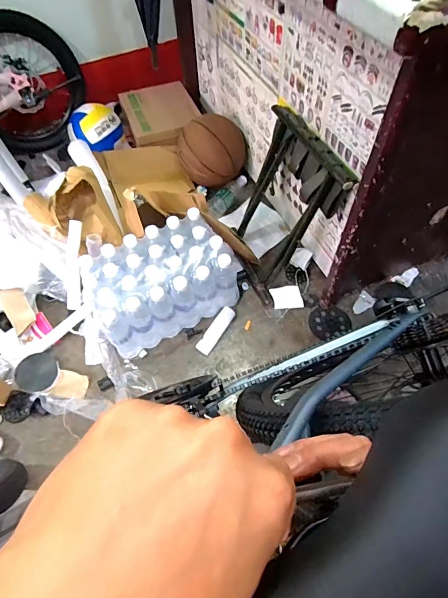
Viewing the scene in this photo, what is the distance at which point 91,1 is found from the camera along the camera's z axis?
1.367 meters

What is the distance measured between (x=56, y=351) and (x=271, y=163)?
2.662ft

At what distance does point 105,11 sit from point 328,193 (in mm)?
1212

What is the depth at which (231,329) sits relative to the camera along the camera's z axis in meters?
1.102

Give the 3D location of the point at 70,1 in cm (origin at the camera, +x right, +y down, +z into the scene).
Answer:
(-54.9, -106.5, 133.8)

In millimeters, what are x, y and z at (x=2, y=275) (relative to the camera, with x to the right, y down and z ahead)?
(-674, -71, 1136)

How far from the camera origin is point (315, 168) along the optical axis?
0.909m

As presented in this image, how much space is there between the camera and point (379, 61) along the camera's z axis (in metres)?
0.654

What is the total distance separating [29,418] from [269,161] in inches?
37.33

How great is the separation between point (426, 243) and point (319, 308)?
1.147 ft

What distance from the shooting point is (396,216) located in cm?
88.0

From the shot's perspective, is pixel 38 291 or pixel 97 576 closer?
pixel 97 576

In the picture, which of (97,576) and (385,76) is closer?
(97,576)

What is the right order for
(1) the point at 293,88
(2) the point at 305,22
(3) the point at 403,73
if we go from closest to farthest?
(3) the point at 403,73 → (2) the point at 305,22 → (1) the point at 293,88

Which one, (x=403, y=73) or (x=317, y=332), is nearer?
(x=403, y=73)

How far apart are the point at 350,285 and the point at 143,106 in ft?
3.472

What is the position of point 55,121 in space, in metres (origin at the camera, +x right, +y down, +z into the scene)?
(-0.700, -0.734, 1.548)

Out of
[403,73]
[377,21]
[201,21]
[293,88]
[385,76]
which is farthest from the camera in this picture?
[201,21]

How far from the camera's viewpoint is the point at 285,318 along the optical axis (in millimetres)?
1097

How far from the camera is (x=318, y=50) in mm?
787

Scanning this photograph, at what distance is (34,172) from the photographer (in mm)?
1498

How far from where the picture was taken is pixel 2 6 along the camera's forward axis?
1.241 m

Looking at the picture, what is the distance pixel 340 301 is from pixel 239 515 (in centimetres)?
103.9
